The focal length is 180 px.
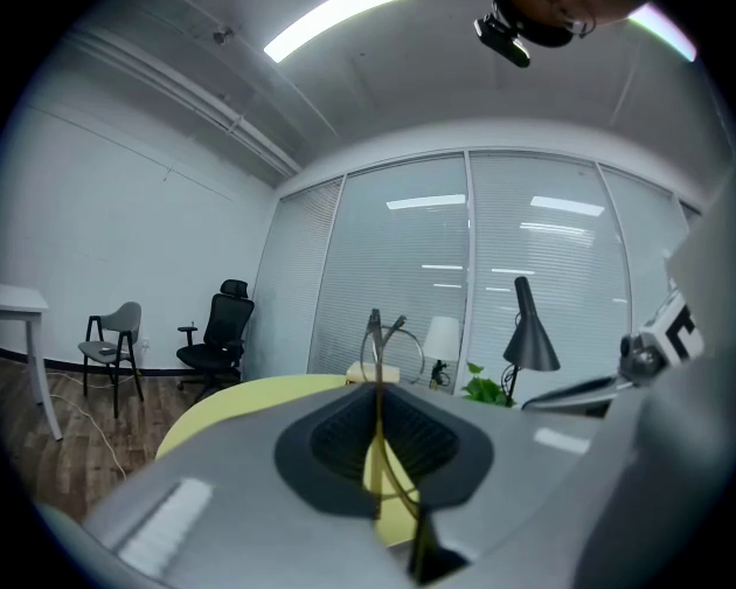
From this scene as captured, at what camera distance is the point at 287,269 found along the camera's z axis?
165.4 centimetres

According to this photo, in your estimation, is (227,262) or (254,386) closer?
(254,386)

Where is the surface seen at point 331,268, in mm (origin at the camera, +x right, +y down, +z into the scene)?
(-295, -211, 1386)

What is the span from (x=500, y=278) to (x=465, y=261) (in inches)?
8.80

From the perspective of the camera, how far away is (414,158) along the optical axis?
3.963ft

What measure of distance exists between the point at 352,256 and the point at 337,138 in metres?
1.788

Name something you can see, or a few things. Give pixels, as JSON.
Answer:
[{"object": "lenses", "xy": [387, 337]}]

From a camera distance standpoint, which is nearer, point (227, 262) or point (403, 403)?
point (403, 403)

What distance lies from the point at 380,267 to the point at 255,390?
3.220 feet

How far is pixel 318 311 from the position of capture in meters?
1.365

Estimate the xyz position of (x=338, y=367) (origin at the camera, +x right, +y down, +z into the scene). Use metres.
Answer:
(-0.213, 0.520, 1.191)

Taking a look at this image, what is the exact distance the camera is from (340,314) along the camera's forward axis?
126.4 cm

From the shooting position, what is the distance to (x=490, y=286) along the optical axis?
2.801ft

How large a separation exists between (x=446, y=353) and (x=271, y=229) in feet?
7.476

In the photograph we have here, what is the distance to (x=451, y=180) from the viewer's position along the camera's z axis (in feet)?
3.477

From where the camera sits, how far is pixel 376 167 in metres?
1.390

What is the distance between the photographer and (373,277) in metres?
1.199

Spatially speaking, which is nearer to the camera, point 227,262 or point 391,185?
point 391,185
